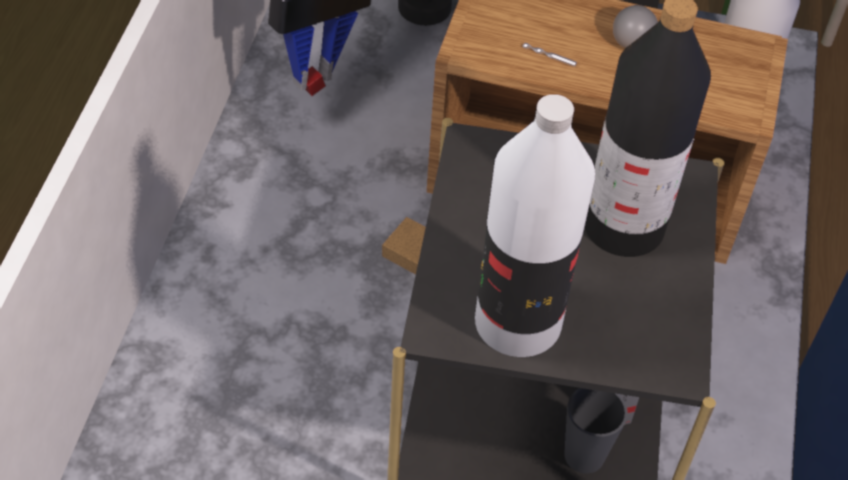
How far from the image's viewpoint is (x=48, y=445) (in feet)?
4.945

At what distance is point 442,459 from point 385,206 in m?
0.403

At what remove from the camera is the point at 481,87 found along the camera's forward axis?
6.345 feet

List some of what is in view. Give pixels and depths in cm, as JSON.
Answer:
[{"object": "bottle", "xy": [533, 232], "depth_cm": 117.3}, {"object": "cup", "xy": [595, 420], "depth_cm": 158.8}]

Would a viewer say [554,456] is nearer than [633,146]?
No

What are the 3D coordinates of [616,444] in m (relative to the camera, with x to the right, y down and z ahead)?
(0.233, 0.247, 1.618)

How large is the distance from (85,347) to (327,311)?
12.64 inches

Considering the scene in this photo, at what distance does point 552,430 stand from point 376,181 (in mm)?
456

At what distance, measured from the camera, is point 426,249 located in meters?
1.406

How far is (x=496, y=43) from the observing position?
169.0 centimetres

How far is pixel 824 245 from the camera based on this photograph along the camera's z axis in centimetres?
301.7

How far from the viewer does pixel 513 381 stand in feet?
5.470

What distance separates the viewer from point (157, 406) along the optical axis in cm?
163.6

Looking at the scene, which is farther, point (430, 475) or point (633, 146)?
point (430, 475)

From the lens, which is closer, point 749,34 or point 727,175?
point 749,34

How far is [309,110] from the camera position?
195.0 cm

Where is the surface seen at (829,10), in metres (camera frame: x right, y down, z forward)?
(1.061, -0.600, 3.503)

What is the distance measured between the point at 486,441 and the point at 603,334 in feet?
1.050
